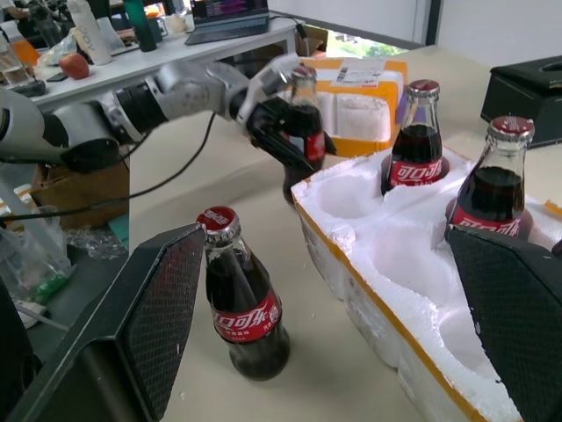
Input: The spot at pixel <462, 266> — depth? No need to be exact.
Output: About 4 inches
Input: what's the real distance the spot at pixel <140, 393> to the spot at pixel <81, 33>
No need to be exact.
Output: About 61 inches
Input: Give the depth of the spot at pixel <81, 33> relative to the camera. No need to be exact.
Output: About 50 inches
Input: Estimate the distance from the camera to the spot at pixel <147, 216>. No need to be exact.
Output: About 20 inches
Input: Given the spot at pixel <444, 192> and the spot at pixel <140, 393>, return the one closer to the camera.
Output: The spot at pixel <140, 393>
